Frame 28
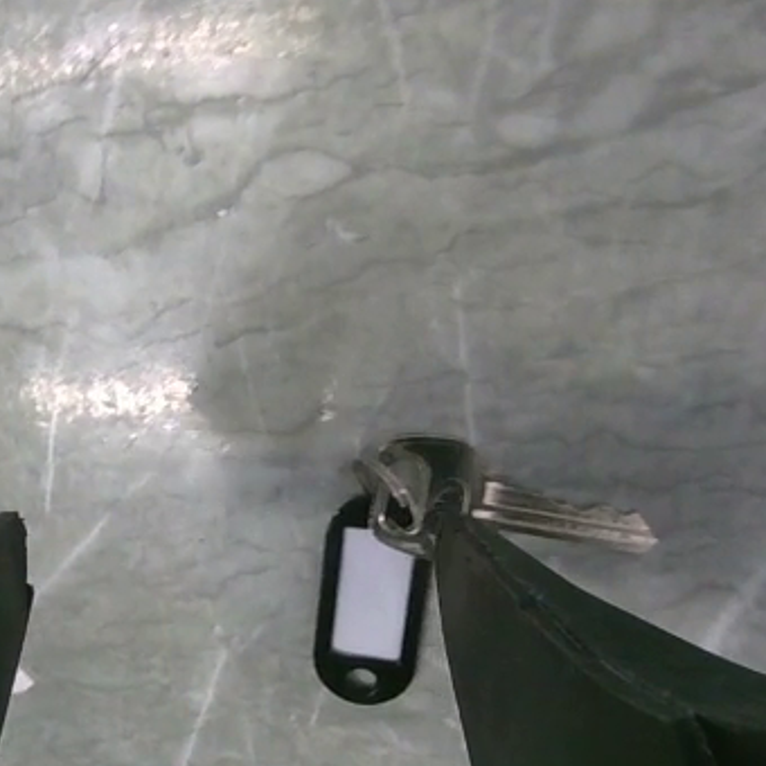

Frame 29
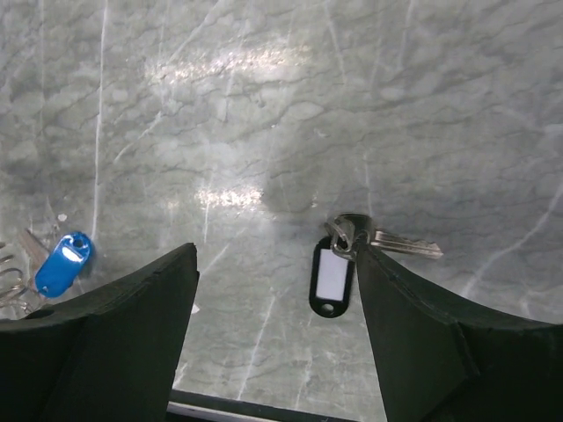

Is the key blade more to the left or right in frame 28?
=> Right.
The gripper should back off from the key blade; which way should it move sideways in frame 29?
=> Left.
